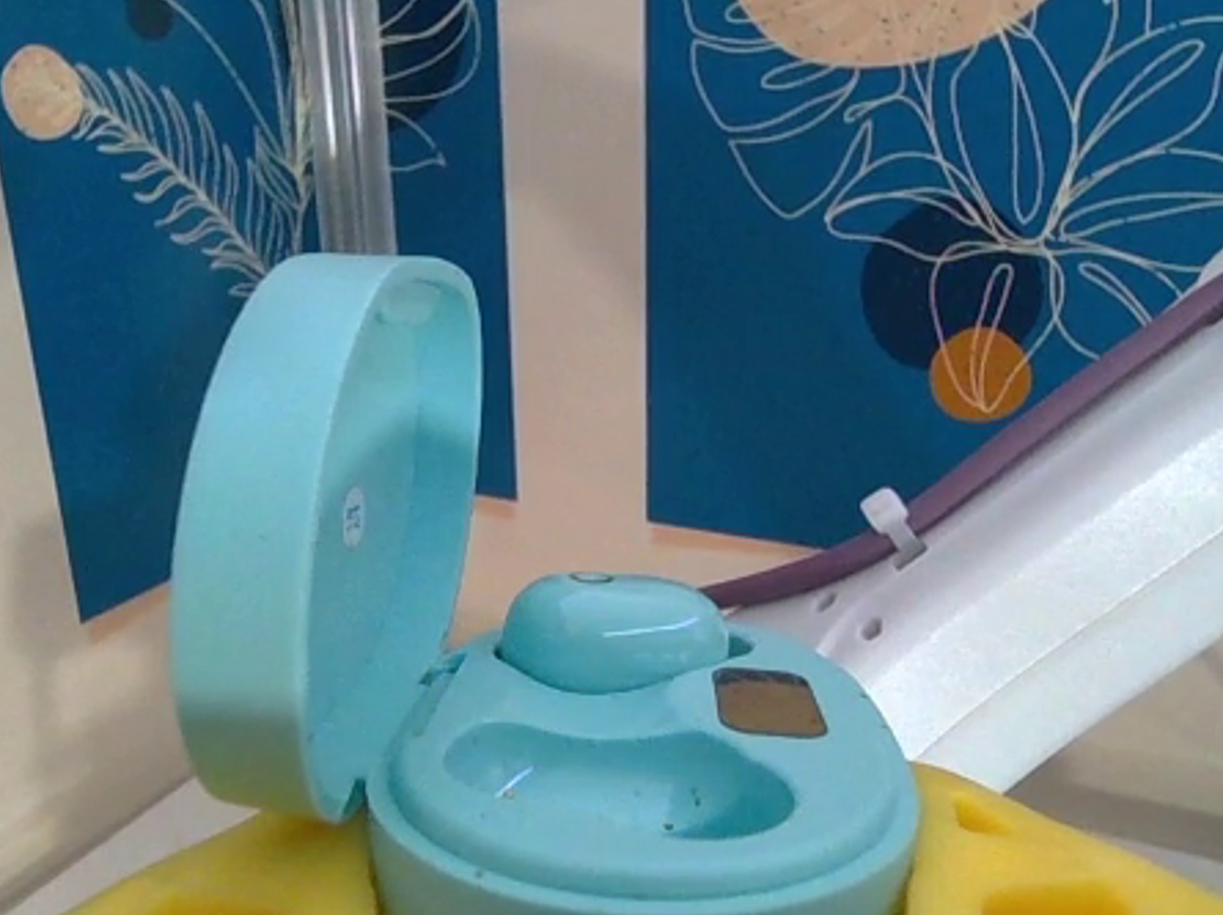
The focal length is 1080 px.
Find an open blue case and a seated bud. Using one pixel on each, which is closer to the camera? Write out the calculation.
Open blue case: pixel (630, 880), depth ≈ 6.1 cm
Seated bud: pixel (603, 627), depth ≈ 9.0 cm
Compare the depths: 6.1 < 9.0
Answer: open blue case
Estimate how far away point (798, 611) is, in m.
0.249
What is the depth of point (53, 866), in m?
0.653
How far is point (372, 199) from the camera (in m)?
0.820
